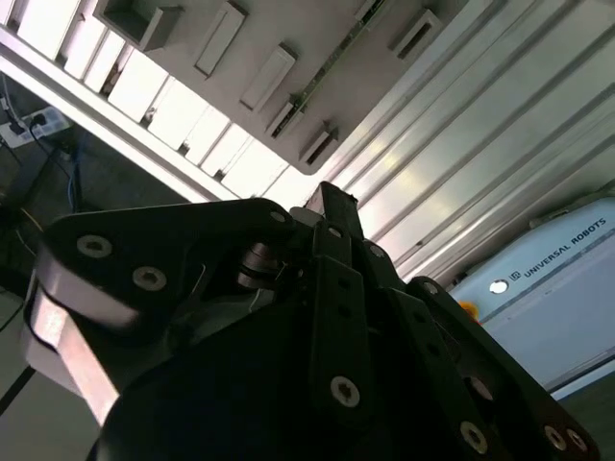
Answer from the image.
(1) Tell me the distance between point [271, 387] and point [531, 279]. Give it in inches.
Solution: 14.4 in or so.
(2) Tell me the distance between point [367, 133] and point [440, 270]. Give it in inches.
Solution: 6.9 in or so.
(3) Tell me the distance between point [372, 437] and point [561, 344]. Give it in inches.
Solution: 17.6 in or so.
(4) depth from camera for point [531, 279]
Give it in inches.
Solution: I'd say 14.1 in.
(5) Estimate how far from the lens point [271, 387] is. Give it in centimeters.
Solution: I'd say 6.7 cm.
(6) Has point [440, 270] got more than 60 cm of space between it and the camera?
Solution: no
